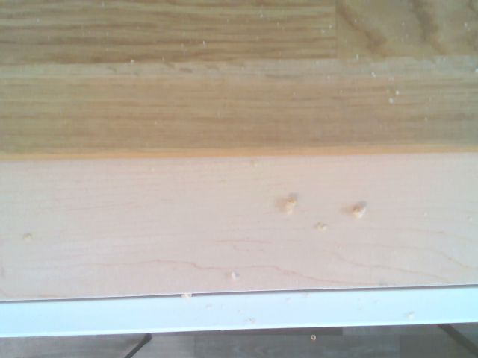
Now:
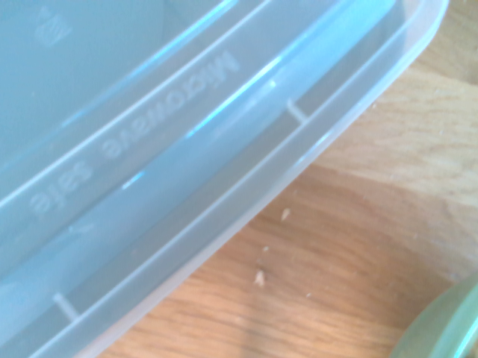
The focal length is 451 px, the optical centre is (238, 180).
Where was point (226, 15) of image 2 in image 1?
out of view
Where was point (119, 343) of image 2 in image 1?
out of view
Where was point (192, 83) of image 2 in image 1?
out of view
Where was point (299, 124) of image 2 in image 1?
out of view
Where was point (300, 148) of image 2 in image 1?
out of view
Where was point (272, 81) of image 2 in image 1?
out of view
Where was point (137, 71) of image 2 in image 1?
out of view
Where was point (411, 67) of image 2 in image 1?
out of view
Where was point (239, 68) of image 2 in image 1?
out of view
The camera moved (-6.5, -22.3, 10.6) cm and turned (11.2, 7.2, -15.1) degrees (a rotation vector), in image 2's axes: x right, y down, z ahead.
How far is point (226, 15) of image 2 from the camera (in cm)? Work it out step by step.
Match in image 1: out of view, so can't triangulate
Estimated depth ≈ 10.5 cm
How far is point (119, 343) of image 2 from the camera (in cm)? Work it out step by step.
Match in image 1: out of view, so can't triangulate
Estimated depth ≈ 14.3 cm
